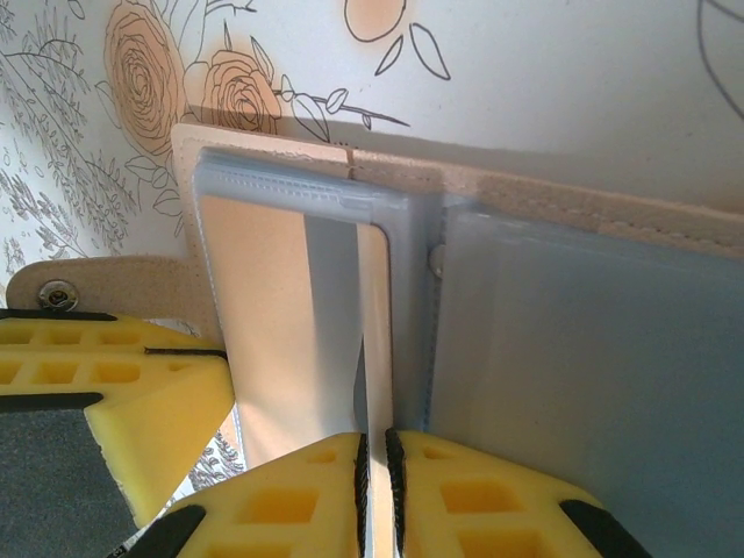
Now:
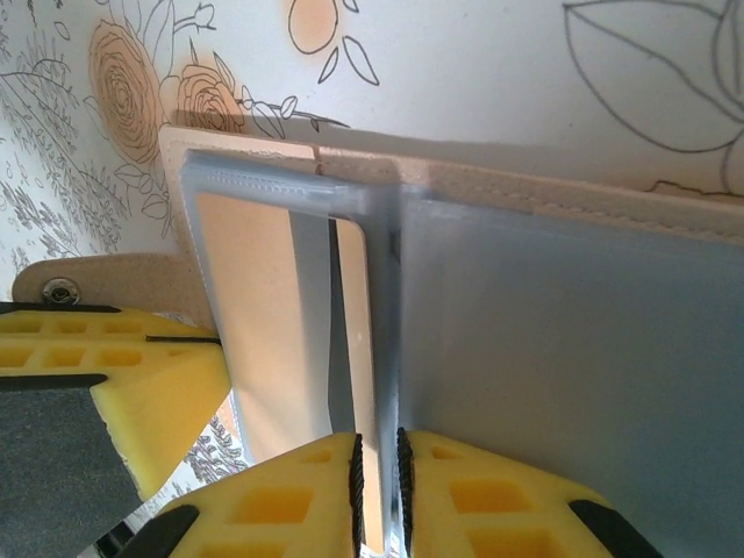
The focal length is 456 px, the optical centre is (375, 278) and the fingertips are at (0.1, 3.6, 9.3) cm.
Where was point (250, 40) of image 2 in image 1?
[296, 24]
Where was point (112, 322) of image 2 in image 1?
[108, 332]
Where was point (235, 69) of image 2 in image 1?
[275, 56]
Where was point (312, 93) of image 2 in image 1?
[366, 86]
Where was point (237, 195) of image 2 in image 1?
[255, 200]
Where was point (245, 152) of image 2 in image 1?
[269, 153]
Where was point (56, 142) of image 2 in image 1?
[61, 129]
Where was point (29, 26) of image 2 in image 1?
[39, 3]
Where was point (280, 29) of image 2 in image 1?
[334, 13]
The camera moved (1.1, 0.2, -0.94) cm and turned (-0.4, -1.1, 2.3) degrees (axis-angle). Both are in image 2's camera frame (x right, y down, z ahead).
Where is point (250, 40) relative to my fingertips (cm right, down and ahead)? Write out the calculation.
In image 1: (296, 24)
Lens distortion: small
Corrected for the turn = (296, 24) rotated by (0.4, 1.1, -2.3) degrees = (295, 24)
Shift in x = 295 - 250 = 45 px
Pixels from centre = 295 - 375 = -80 px
Depth = (focal length * move right - pixels from centre * move ahead) / shift = (456 * 1.1 - (-80) * (-0.94)) / 45 = (501.6 - 75.2) / 45 = 426.4 / 45 = 9.5 cm
Right of the camera = (x - centre x) * depth / focal length = (250 - 375) * 9.5 / 456 = -2.6 cm
Down from the camera = (y - centre y) * depth / focal length = (40 - 278) * 9.5 / 456 = -5.0 cm
From the fingertips = (right, down, depth) - fingertips = (-2.6, -5.0, 9.5) - (0.1, 3.6, 9.3) = (-2.7, -8.6, 0.2) cm
Between the fingers? no
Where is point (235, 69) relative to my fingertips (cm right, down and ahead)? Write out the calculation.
In image 1: (275, 56)
Lens distortion: small
Corrected for the turn = (275, 56) rotated by (0.4, 1.1, -2.3) degrees = (275, 57)
Shift in x = 275 - 235 = 40 px
Pixels from centre = 275 - 375 = -100 px
Depth = (focal length * move right - pixels from centre * move ahead) / shift = (456 * 1.1 - (-100) * (-0.94)) / 40 = (501.6 - 94) / 40 = 407.6 / 40 = 10.2 cm
Right of the camera = (x - centre x) * depth / focal length = (235 - 375) * 10.2 / 456 = -3.1 cm
Down from the camera = (y - centre y) * depth / focal length = (69 - 278) * 10.2 / 456 = -4.7 cm
From the fingertips = (right, down, depth) - fingertips = (-3.1, -4.7, 10.2) - (0.1, 3.6, 9.3) = (-3.2, -8.3, 0.9) cm
Between the fingers? no
